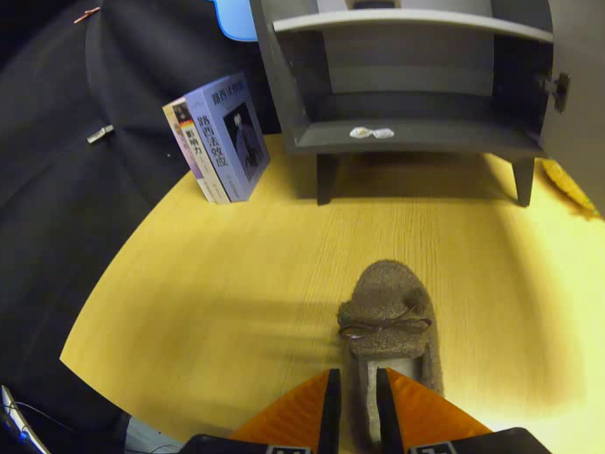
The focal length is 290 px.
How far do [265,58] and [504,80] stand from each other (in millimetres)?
427

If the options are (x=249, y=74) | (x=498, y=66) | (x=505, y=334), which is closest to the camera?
(x=505, y=334)

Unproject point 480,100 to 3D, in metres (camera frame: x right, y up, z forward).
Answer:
(0.327, 0.299, 0.430)

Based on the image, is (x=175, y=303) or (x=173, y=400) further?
(x=175, y=303)

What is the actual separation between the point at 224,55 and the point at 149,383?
78.7cm

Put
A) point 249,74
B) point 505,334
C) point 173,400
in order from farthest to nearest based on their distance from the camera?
point 249,74, point 173,400, point 505,334

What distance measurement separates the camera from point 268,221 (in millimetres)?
468

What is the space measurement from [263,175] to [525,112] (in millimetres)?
507

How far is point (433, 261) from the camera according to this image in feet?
1.082

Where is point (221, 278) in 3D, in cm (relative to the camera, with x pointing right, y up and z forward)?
(-11.9, -8.2, 39.7)

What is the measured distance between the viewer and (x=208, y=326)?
0.340m

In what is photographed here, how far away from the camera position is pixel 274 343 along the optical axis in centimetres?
30.2

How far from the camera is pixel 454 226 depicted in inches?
14.35

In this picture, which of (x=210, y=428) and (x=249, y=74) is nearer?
(x=210, y=428)

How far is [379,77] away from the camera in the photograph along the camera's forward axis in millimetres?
512

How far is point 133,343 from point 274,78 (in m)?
0.455

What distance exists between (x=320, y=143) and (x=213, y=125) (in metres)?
0.183

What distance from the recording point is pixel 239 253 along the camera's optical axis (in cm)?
42.6

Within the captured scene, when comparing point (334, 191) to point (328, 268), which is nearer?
point (328, 268)

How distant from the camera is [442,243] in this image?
0.348 m

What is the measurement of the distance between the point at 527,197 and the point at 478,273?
0.190 meters

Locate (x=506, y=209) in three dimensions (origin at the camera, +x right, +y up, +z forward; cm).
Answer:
(31.4, 4.1, 36.4)

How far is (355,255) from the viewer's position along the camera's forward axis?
1.209ft
